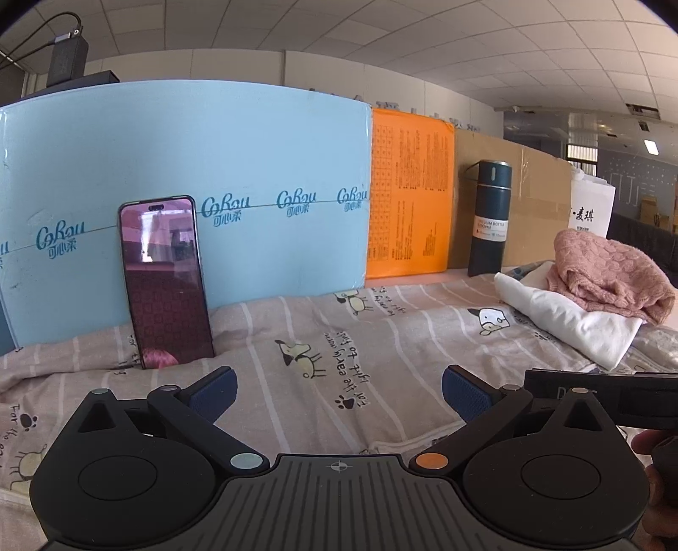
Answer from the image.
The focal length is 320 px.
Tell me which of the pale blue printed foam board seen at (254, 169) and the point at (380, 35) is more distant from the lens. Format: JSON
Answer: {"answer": "point at (380, 35)"}
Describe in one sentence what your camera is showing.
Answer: Behind the dark gripper, a phone leans upright against a light blue printed panel on a greyish cloth with cartoon animals, with an orange panel, a dark blue bottle, brown cardboard and folded pink and white fabric to the right.
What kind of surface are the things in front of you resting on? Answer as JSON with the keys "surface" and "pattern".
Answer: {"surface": "greyish cloth", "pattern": "pale stripes with cartoon animals, paw prints and writing"}
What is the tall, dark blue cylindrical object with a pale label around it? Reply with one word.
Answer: Bottle
